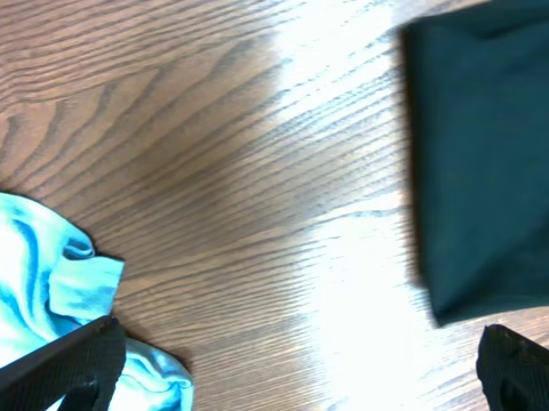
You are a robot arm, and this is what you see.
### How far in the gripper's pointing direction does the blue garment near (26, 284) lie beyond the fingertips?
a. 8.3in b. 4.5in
b.

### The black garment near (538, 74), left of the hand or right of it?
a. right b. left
a.

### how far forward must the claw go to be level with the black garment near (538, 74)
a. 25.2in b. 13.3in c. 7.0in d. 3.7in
c.

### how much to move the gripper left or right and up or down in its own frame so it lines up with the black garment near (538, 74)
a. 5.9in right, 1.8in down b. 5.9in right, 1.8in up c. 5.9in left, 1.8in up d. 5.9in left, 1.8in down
b.

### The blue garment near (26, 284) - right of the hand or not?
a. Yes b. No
b.

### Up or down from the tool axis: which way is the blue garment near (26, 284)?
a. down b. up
a.

